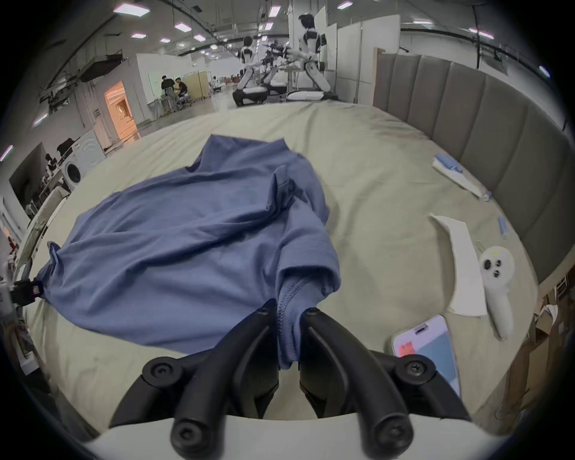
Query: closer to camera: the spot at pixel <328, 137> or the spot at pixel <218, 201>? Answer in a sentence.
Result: Weighing the spot at pixel <328, 137> against the spot at pixel <218, 201> for camera distance, the nearer is the spot at pixel <218, 201>.
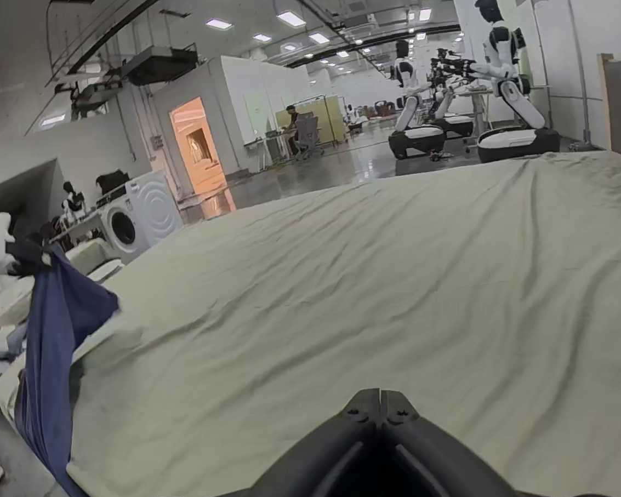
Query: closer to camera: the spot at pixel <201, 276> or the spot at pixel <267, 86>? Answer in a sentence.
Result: Weighing the spot at pixel <201, 276> against the spot at pixel <267, 86> for camera distance, the nearer is the spot at pixel <201, 276>.
